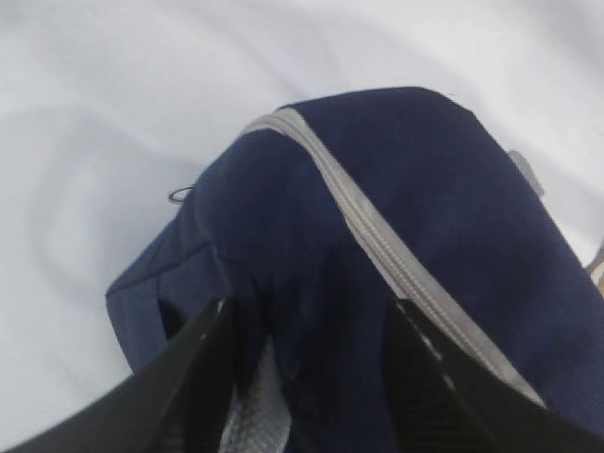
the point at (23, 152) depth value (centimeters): 31.5
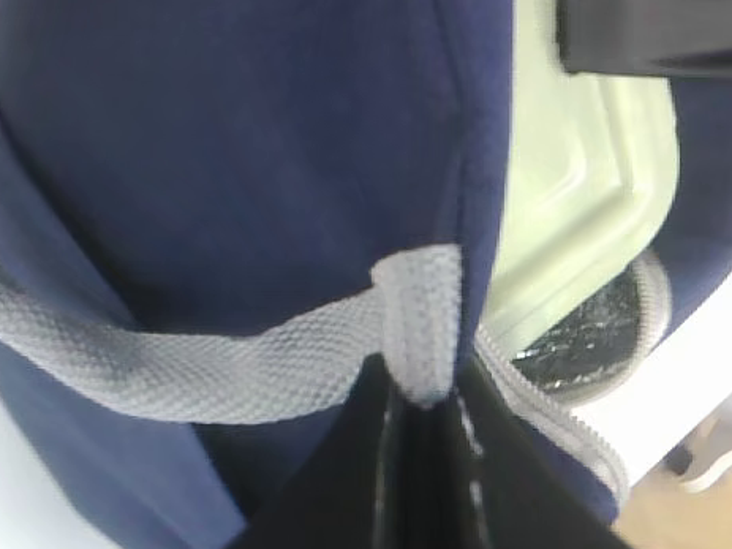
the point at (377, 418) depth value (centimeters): 9.7
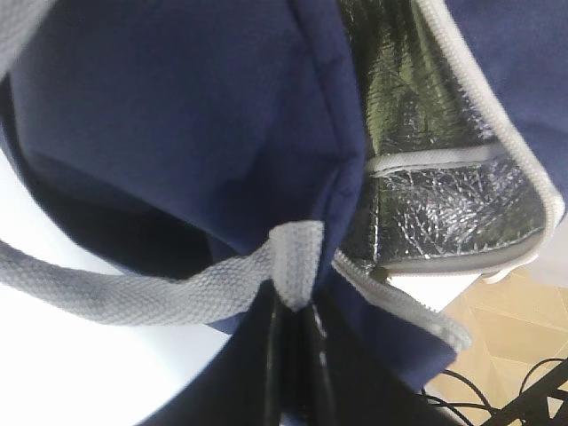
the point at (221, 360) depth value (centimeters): 7.9
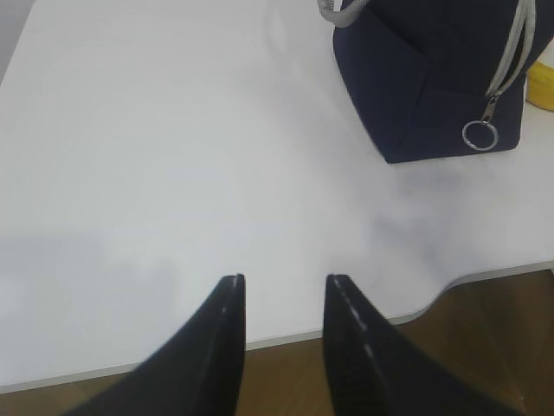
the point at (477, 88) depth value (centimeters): 35.3
